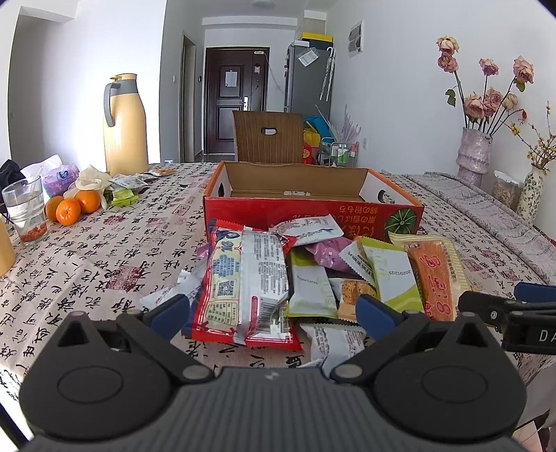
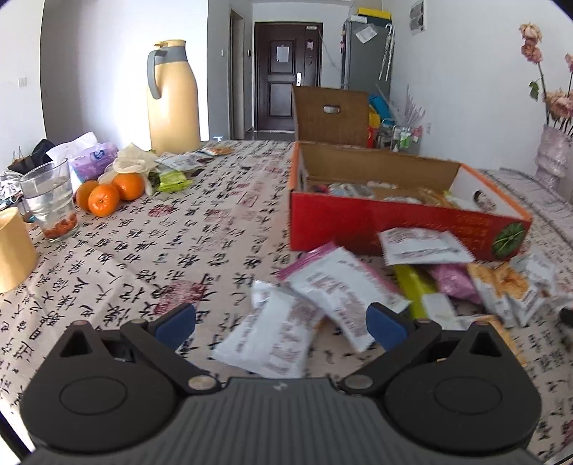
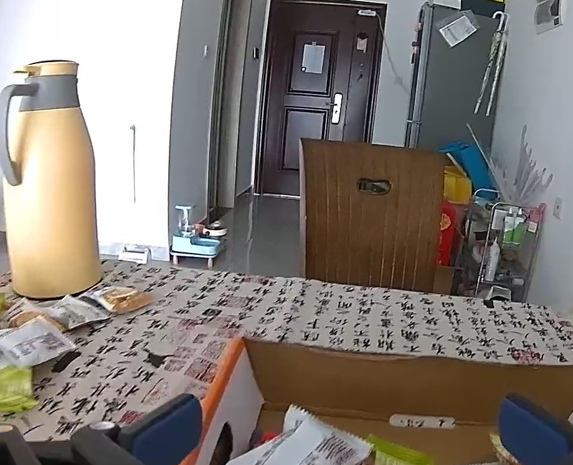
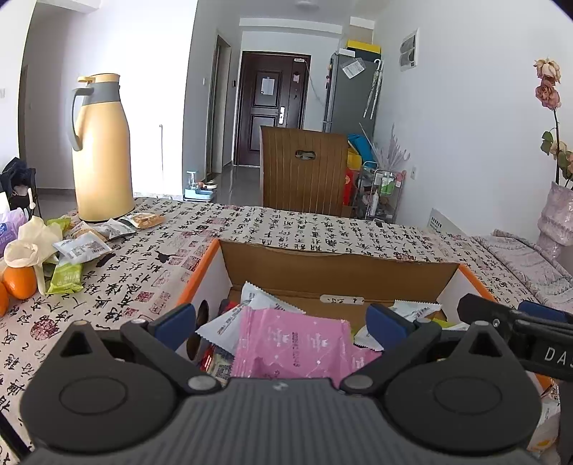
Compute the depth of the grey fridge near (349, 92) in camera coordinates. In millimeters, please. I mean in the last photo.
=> It's about 2535 mm away.
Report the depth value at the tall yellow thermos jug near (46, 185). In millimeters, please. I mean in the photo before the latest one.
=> Its depth is about 536 mm.
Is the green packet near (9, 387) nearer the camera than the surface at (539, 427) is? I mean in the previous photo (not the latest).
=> no
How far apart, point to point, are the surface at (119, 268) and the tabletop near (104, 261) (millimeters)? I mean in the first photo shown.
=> Approximately 33 mm.
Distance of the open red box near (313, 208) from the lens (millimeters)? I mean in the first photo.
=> Somewhere near 338 mm.
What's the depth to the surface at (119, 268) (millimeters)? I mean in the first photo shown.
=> Approximately 282 mm.
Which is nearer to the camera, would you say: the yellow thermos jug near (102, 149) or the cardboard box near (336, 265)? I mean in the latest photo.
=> The cardboard box sits closer.
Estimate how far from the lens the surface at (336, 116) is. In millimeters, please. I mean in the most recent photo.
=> Its depth is about 2670 mm.
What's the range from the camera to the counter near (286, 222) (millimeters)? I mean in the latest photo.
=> Around 553 mm.
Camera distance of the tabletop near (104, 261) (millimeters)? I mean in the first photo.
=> Depth: 290 mm.
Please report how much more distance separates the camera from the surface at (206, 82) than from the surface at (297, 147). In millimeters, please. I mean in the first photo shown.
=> Approximately 2785 mm.
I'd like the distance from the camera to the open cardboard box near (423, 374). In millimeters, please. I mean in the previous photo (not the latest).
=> Its depth is about 355 mm.
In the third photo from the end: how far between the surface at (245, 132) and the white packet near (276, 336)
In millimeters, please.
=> I get 4474 mm.
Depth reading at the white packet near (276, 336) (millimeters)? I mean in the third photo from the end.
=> Looks like 164 mm.
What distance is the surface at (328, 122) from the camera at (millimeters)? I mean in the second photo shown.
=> That's 1164 mm.
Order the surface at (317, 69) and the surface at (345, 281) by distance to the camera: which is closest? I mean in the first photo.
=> The surface at (345, 281) is the nearer one.
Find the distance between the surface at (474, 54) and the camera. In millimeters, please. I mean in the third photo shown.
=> Close to 2694 mm.
